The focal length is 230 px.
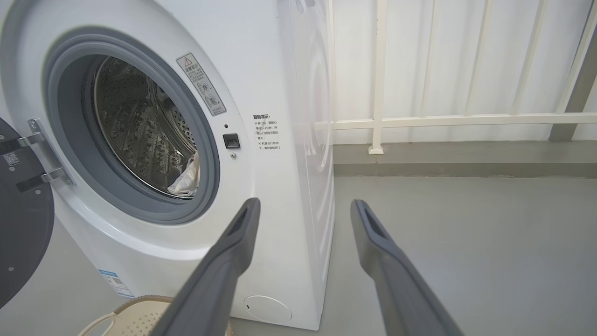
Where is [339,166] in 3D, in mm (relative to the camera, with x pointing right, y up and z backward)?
(192, 2, -1070)

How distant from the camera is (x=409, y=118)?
102.2 centimetres

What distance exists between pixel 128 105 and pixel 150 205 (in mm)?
269

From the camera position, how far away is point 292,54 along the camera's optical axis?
254 millimetres

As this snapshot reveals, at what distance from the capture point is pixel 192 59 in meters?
0.265

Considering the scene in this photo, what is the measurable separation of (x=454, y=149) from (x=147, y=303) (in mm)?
1258

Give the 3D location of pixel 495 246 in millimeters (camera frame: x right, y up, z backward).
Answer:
(560, -224, -629)

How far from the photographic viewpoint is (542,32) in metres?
0.781

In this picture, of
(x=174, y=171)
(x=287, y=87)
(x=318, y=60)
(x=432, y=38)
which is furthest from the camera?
(x=432, y=38)

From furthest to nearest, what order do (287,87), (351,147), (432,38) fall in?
(351,147) → (432,38) → (287,87)

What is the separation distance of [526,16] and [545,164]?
0.588m

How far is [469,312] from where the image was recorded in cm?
47.4

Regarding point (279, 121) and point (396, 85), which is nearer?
point (279, 121)

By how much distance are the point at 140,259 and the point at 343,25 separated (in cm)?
100.6

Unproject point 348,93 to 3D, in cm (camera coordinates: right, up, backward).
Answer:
(22.3, 32.9, -101.9)

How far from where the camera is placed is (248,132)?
0.914 feet

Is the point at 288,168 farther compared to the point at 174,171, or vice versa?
the point at 174,171

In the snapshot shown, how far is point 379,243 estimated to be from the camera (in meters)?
0.076

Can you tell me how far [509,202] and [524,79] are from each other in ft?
1.619

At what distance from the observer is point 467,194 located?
0.875 meters

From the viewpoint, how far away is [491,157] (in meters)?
0.966

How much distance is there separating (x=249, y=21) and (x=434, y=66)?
96.2 centimetres

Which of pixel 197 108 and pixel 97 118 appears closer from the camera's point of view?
pixel 197 108
